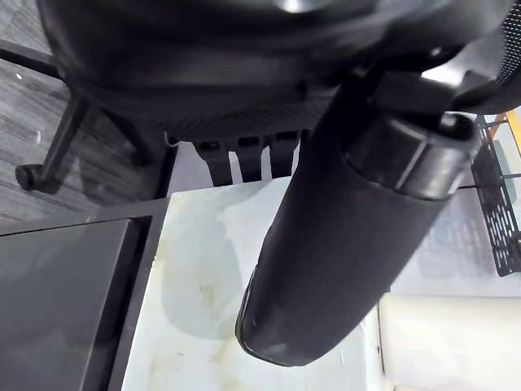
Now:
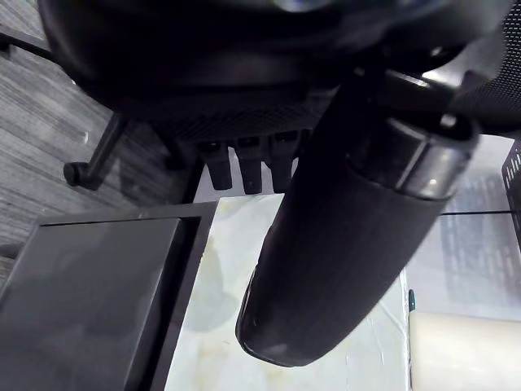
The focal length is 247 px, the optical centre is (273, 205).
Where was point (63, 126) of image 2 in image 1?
[11, 126]
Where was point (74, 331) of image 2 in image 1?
[24, 352]
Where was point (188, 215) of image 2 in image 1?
[138, 215]
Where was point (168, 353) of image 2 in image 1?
[121, 369]
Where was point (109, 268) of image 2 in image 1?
[56, 280]
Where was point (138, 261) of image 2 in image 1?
[86, 271]
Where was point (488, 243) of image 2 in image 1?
[456, 218]
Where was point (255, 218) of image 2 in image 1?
[208, 215]
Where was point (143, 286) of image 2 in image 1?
[92, 298]
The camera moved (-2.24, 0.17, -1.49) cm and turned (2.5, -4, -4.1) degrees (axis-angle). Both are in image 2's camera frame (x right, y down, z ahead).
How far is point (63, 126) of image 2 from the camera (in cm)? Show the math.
In image 1: (11, 126)
Lens distortion: small
Corrected for the turn = (11, 126) rotated by (-2.5, 4, 4.1) degrees = (54, 126)
Disparity in x = 54 - 63 = -9 px, too small to triangulate
Depth by eye: about 69.2 cm
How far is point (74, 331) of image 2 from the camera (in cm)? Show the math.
In image 1: (24, 352)
Lens distortion: too large to triangulate
Depth by eye: about 24.5 cm
